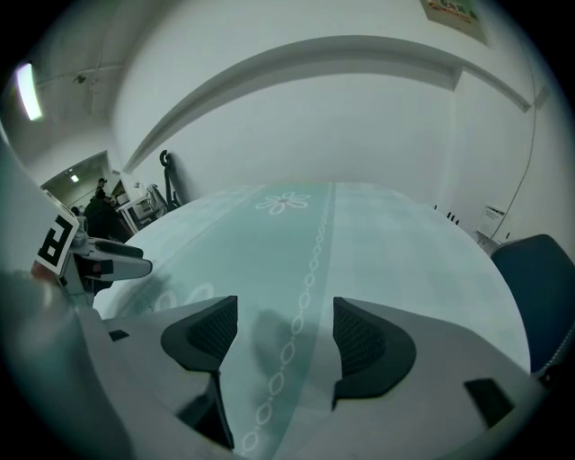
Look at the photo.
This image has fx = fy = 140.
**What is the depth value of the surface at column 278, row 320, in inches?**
4.7 inches.

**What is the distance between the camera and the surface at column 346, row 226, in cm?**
23.6 centimeters.

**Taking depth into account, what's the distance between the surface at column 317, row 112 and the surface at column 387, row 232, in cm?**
77.7 centimeters.

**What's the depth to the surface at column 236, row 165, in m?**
0.974 meters.

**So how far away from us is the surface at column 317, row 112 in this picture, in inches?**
24.0 inches.

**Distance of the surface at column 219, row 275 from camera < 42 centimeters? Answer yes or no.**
Yes.

